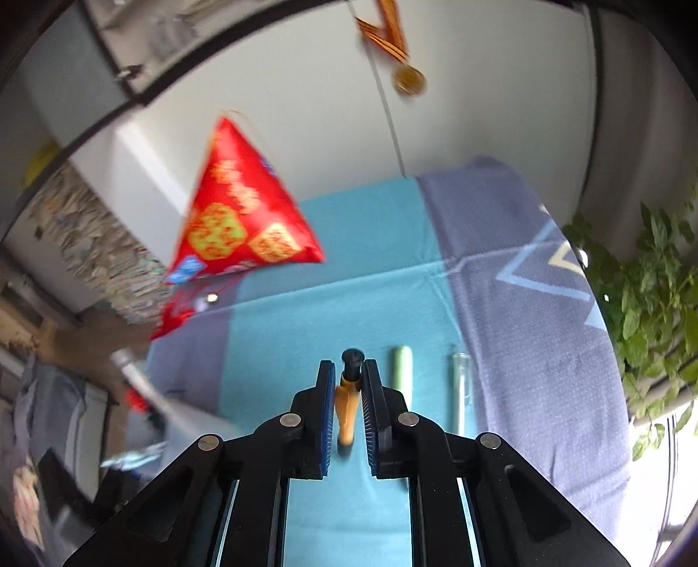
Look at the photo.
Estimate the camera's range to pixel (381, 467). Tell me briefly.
Roughly 64 mm.
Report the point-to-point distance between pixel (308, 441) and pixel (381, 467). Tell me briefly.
Straight line: 22 mm.
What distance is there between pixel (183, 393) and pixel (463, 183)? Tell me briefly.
Straight line: 460 mm.
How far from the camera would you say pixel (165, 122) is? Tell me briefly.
About 412 mm.
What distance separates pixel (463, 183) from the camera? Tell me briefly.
Roughly 321 mm.
